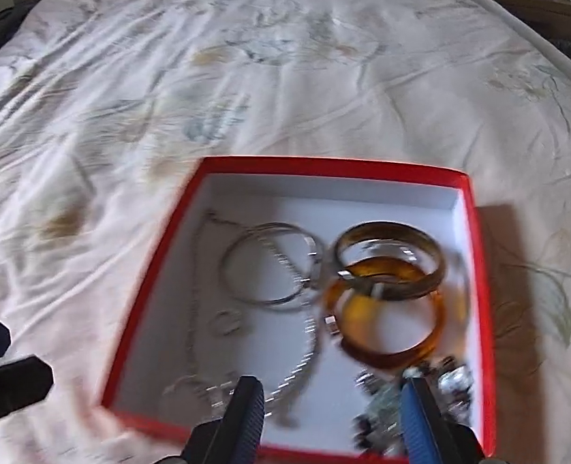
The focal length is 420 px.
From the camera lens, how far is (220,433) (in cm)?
8.6

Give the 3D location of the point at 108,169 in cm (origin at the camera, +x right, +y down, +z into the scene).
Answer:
(-18.7, -6.9, 41.6)

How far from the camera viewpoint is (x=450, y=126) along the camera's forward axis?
14.59 inches

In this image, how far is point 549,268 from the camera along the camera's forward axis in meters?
0.242

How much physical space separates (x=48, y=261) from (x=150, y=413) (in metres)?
0.197

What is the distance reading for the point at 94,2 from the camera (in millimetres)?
1245

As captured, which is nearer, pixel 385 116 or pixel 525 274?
pixel 525 274

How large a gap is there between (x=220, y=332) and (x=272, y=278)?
52mm

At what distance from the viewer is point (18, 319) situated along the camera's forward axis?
0.302 metres

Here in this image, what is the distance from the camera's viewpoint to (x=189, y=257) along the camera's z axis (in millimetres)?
307

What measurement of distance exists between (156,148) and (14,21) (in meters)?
1.861

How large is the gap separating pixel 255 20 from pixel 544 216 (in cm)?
65.6

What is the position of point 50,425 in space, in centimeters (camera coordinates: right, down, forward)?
(-16.2, 12.2, 22.7)

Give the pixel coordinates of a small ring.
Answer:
(226, 322)

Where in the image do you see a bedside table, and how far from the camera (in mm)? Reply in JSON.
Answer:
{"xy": [533, 1], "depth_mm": 1269}

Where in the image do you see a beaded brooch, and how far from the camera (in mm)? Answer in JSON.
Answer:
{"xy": [383, 409], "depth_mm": 205}

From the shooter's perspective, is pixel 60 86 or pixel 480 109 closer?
pixel 480 109

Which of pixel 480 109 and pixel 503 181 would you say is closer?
pixel 503 181

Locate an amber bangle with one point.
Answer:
(390,328)

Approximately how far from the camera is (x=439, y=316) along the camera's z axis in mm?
241

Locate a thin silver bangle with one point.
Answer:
(270, 263)

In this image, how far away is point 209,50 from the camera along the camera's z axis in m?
0.622

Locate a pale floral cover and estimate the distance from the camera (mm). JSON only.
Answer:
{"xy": [253, 41], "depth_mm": 628}
